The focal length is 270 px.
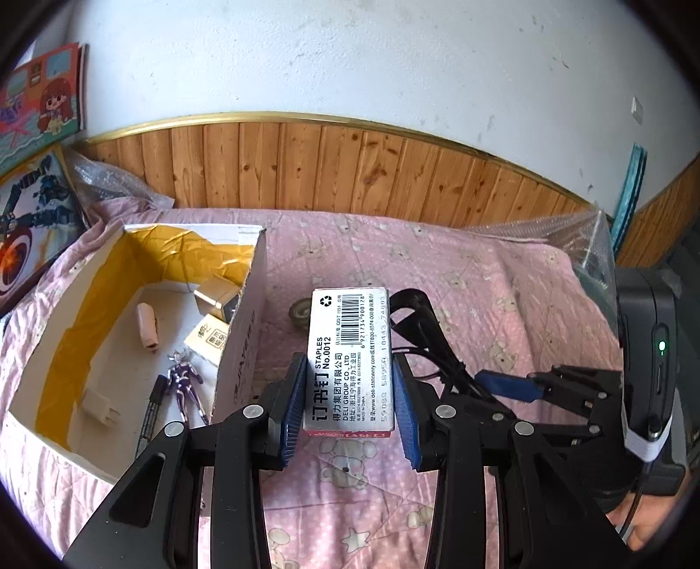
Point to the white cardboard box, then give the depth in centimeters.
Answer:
[244, 315], 22.6 centimeters

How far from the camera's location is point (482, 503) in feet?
0.132

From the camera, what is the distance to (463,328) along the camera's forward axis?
0.405m

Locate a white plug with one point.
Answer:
(102,405)

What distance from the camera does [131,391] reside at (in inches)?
9.11

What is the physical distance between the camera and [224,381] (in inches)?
6.53

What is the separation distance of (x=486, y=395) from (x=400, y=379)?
4.05 inches

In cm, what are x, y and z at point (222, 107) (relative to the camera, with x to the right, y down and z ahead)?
(-27.1, -40.1, 44.7)

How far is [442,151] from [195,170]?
0.589m

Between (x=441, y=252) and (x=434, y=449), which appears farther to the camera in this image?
(x=441, y=252)

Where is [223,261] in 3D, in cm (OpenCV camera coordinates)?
(-16.8, -4.0, 34.3)

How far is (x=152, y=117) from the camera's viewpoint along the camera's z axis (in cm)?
41.9

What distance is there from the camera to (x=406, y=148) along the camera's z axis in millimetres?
547

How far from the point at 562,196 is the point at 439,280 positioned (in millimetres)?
597

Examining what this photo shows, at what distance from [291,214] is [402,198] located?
272 millimetres

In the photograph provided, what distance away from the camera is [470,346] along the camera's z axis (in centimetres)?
37.6

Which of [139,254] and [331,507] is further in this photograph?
[139,254]

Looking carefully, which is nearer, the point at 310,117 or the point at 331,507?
the point at 331,507

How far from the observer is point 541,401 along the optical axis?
0.299 metres
